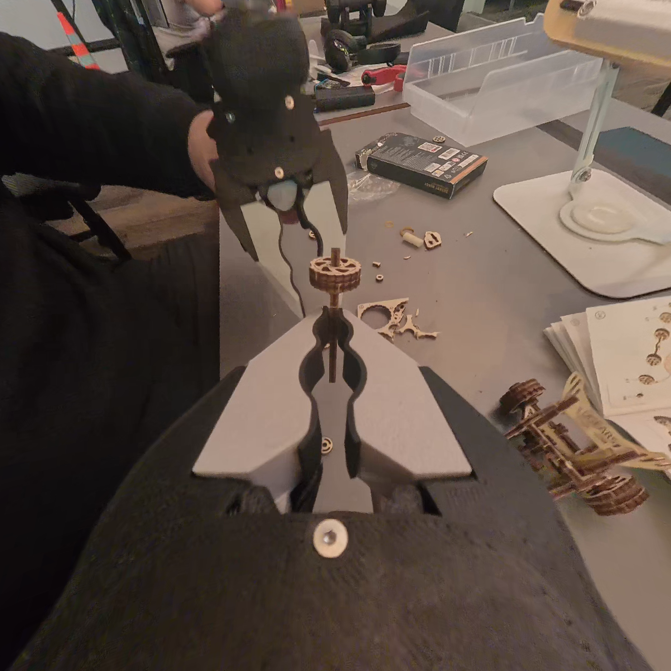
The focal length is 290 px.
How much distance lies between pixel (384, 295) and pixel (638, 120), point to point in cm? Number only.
58.6
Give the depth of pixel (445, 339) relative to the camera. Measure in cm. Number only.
28.7
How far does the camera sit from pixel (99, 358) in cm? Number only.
18.7
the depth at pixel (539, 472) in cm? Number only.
18.3
